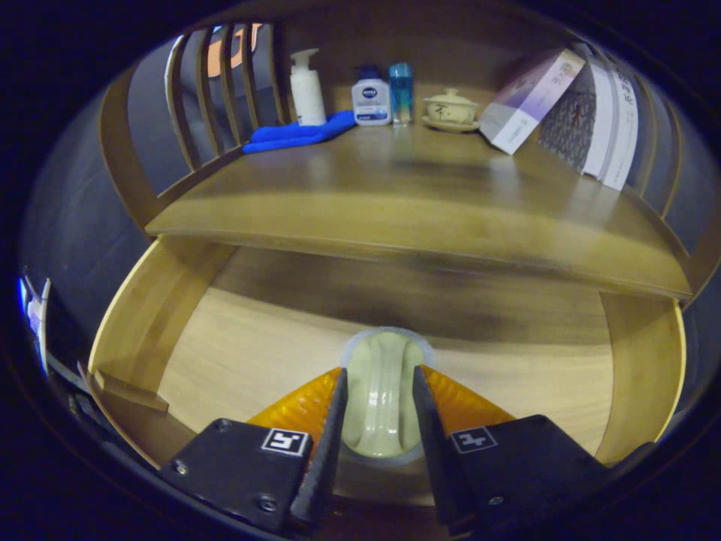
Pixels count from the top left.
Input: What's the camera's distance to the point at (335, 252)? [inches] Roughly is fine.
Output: Approx. 5 inches
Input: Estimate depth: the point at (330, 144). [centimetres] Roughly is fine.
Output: Approx. 25 centimetres
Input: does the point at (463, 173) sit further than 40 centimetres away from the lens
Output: No
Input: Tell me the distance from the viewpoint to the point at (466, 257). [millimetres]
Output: Approx. 103 millimetres
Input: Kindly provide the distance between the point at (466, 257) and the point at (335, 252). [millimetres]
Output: Approx. 64 millimetres
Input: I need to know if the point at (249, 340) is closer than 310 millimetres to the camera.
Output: Yes
